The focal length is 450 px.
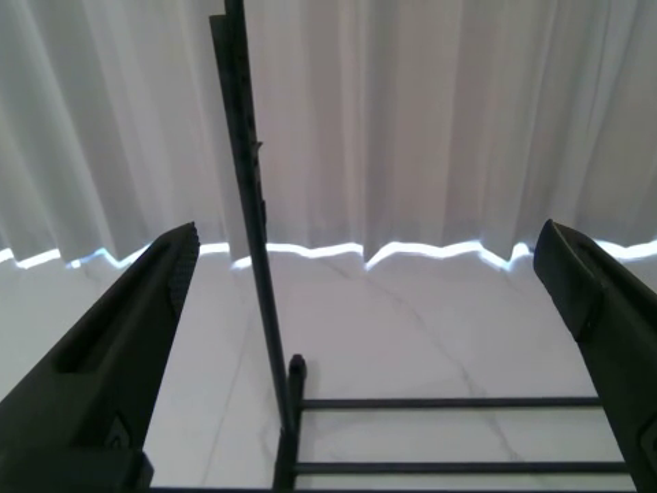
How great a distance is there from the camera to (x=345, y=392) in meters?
0.973

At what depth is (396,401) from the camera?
930mm

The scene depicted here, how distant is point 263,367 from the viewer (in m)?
1.039

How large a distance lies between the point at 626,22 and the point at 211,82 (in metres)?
1.003

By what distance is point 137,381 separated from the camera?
0.150m

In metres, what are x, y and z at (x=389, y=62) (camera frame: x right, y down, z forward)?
(0.156, -0.467, 1.126)

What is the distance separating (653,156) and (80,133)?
62.70 inches

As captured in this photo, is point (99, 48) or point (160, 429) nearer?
point (160, 429)

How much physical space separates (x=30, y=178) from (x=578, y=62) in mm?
1534

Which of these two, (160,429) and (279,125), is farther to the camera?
(279,125)

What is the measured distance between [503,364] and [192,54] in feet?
3.473

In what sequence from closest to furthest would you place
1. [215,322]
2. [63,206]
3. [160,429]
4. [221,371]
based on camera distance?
[160,429] < [221,371] < [215,322] < [63,206]

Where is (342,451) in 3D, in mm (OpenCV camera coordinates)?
(29, 394, 849)

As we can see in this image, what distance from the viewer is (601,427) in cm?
85.6

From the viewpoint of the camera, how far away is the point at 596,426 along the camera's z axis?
0.858m

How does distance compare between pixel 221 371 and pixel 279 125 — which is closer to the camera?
pixel 221 371

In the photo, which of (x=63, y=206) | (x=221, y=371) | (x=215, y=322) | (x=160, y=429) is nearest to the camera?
(x=160, y=429)

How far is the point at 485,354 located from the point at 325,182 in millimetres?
643

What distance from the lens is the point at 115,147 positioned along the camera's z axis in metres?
1.303

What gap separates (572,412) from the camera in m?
0.887

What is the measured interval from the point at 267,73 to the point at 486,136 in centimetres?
61.5

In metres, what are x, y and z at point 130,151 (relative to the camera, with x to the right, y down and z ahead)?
(-0.585, -0.282, 1.319)

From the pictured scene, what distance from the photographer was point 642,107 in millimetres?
1145
